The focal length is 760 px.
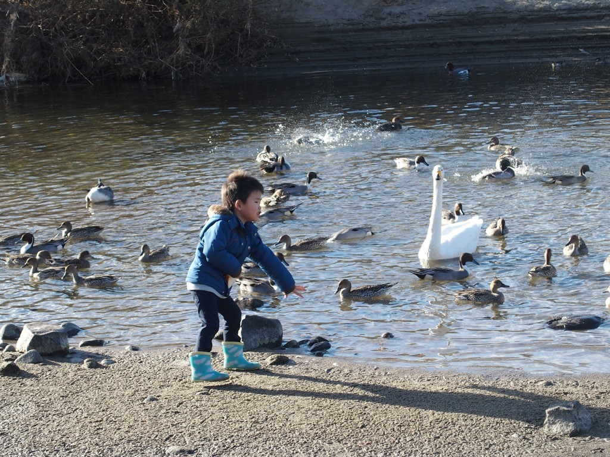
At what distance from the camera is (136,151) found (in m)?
18.7

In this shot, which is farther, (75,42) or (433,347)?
(75,42)

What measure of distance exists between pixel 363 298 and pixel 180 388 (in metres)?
3.21

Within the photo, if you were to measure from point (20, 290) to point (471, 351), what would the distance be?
5.93 metres

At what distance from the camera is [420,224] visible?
1204cm

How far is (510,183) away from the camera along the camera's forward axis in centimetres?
1424

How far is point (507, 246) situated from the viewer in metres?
10.9

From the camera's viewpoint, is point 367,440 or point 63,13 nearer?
point 367,440

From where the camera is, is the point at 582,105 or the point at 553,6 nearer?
the point at 582,105

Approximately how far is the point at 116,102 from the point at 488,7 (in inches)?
676

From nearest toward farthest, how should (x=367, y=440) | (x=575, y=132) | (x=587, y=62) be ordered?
(x=367, y=440) → (x=575, y=132) → (x=587, y=62)

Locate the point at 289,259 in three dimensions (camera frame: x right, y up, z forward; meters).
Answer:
(-0.22, -0.44, 10.88)

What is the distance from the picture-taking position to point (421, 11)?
112 feet

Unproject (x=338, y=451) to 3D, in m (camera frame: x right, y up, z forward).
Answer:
(0.22, -1.47, 5.02)

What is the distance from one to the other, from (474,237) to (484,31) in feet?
81.3

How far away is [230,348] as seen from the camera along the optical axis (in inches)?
260

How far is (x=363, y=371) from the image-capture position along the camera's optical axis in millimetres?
6648

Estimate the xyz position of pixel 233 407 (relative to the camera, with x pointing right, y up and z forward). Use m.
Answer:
(-0.54, -1.35, 5.73)

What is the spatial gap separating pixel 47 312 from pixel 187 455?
15.2ft

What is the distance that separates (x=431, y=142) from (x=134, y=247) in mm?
8833

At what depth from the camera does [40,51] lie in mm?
32469

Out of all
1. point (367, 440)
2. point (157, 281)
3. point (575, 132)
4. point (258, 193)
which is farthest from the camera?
point (575, 132)

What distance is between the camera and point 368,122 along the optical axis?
20.8m
